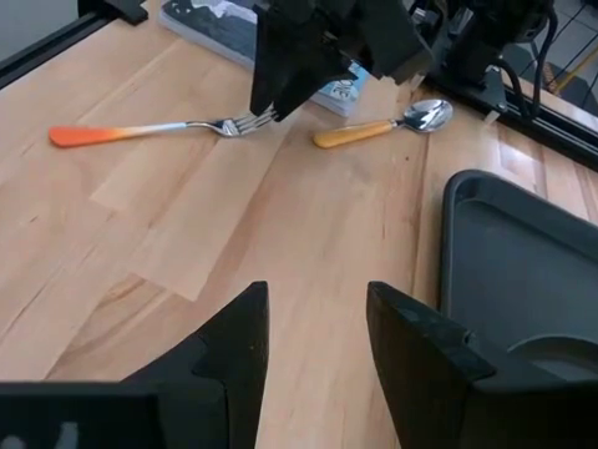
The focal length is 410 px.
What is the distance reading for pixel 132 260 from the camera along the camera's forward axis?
0.24 m

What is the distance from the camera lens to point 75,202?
247mm

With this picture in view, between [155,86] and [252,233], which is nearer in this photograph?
[252,233]

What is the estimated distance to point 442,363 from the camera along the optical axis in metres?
0.07

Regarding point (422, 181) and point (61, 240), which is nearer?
point (61, 240)

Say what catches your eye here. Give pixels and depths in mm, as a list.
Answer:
- fork (157, 129): 306 mm
- tray (475, 251): 358 mm
- spoon (388, 124): 414 mm

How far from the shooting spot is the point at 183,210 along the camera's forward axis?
10.75 inches

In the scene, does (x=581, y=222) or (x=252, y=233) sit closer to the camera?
(x=252, y=233)

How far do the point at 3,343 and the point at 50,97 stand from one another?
0.612 ft

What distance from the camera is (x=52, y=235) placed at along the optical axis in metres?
0.23

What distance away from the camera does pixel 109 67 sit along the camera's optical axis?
0.33 m

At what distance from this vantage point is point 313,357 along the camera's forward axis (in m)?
0.24

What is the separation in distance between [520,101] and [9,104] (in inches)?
21.95

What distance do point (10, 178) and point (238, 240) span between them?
0.479 feet

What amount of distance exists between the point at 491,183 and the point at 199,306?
30.7 cm

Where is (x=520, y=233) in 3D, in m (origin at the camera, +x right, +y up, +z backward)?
(0.214, -0.009, -0.397)

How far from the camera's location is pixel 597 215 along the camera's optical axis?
47.6cm

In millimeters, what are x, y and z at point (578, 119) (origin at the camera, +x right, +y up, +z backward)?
(428, 161, -627)
